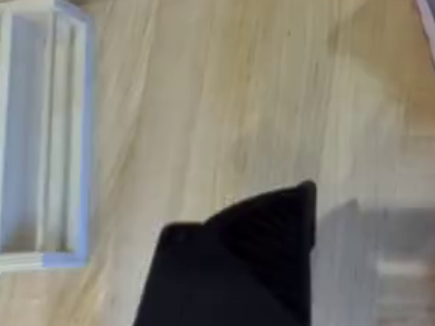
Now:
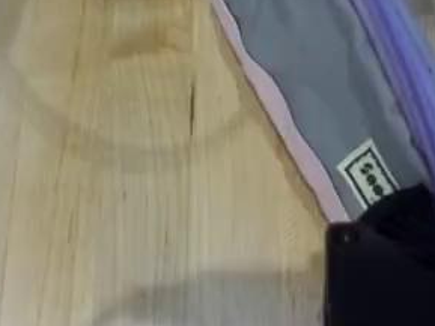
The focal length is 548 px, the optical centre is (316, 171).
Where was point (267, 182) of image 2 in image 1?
[399, 30]
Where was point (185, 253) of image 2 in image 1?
[329, 80]
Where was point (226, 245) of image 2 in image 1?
[361, 77]
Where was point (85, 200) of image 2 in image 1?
[260, 34]
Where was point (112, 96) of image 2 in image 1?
out of view
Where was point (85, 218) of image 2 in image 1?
[259, 47]
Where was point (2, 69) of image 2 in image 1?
out of view
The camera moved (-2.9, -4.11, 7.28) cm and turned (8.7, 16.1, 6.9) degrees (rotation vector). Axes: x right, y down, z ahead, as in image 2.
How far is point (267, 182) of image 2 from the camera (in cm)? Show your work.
Same point in image 1: (399, 30)
Lens distortion: small
Without the rotation = (399, 30) rotated by (-8.7, -16.1, -6.9) degrees = (232, 117)
Shift in y = 117 - 182 = -65 px
Pixels from centre = 117 - 171 = -54 px
Depth = (focal length × move down - pixels from centre × move ahead) / shift = (548 × (-4.11) - (-54) × 7.28) / (-65) = (-2252.28 - (-393.12)) / (-65) = -1859.16 / (-65) = 28.6 cm
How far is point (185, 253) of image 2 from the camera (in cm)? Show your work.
Same point in image 1: (329, 80)
Lens distortion: small
Without the rotation = (329, 80) rotated by (-8.7, -16.1, -6.9) degrees = (166, 171)
Shift in y = 171 - 253 = -82 px
Pixels from centre = 171 - 171 = 0 px
Depth = (focal length × move down - pixels from centre × move ahead) / shift = (548 × (-4.11) - 0 × 7.28) / (-82) = (-2252.28 - 0) / (-82) = -2252.28 / (-82) = 27.5 cm
